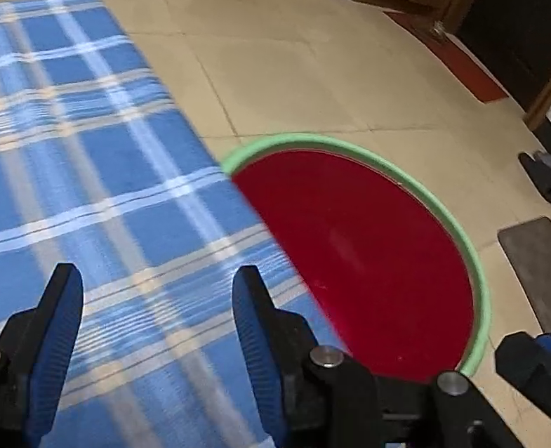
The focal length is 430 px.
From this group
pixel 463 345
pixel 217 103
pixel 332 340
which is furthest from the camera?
pixel 217 103

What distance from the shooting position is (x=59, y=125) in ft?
0.788

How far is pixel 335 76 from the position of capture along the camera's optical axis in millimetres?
1516

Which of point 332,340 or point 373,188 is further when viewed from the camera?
point 373,188

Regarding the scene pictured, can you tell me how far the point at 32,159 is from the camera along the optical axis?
218 millimetres

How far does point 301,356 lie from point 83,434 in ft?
0.410

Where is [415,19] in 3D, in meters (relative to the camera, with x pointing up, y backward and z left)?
(1.166, -2.305, -0.913)

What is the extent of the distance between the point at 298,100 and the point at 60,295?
131.3 cm

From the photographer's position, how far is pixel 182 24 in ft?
4.490

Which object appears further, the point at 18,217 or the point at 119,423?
the point at 18,217

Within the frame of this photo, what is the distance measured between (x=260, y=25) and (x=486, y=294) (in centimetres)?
150.1

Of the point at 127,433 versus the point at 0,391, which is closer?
the point at 0,391

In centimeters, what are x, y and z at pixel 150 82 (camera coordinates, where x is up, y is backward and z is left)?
(10.3, -29.3, 8.9)

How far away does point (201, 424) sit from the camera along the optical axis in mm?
178

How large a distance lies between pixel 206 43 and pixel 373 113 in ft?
2.062

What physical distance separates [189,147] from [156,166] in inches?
1.18

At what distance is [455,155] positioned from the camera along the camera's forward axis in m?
1.515

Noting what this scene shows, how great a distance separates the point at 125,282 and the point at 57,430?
81mm

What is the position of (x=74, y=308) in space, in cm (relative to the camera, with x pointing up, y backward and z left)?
(-2.4, -10.5, 5.2)

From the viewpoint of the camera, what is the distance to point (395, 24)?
2.124 m

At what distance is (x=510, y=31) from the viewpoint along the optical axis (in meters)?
2.145

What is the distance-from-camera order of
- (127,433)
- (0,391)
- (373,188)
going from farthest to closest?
(373,188)
(127,433)
(0,391)

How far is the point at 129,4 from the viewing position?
134.1cm
